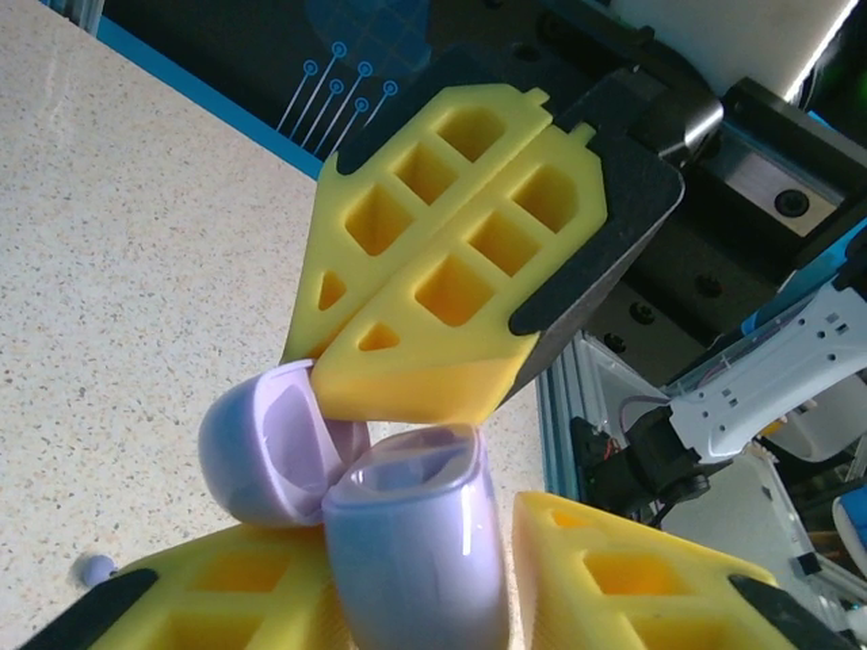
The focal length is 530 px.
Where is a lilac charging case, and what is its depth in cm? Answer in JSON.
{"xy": [272, 457], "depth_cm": 6.8}
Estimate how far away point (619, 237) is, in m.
0.085
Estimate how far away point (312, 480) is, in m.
0.077
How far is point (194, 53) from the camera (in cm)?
64.2
